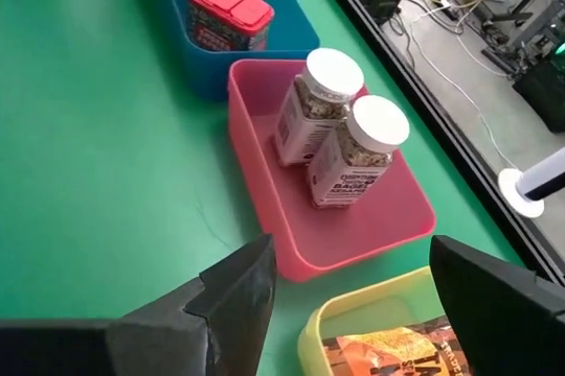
Question: Are my finger tips less than 10 cm off from the orange-brown foil packet at x=413, y=350? Yes or no?
Answer: no

Question: Along the approach vector, what's the offset from the TCP to the yellow bin at x=396, y=303?
Answer: 14.4 cm

Question: What planar move lines the claw up with the yellow bin at x=396, y=303, no forward motion?
Answer: right 5.0 cm, then down 13.8 cm

